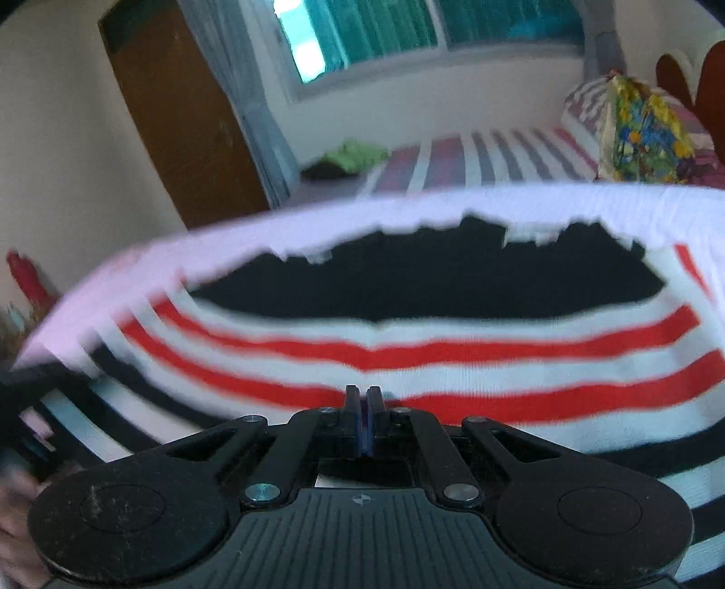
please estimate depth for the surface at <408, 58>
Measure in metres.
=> 1.44
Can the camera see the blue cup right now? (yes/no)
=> No.
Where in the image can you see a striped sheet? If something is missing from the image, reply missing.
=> <476, 153>
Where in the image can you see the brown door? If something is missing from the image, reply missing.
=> <181, 113>
